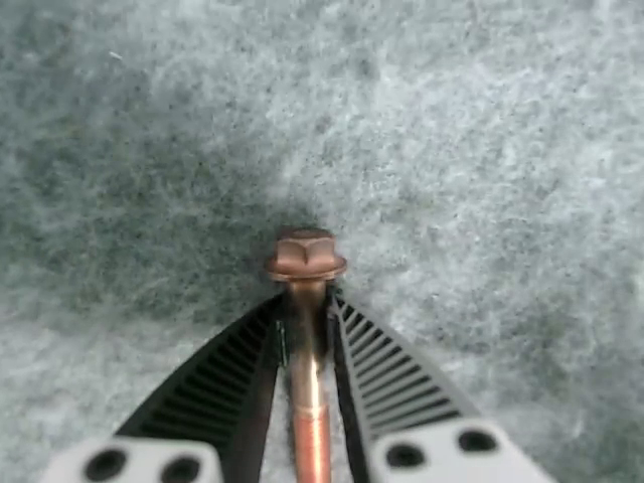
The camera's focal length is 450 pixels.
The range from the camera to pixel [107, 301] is twelve centimetres.
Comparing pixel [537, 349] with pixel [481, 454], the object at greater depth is pixel [537, 349].
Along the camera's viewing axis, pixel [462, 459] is seven centimetres out.
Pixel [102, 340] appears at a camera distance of twelve centimetres.
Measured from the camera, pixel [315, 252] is eleven centimetres away.
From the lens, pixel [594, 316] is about thirteen centimetres away.
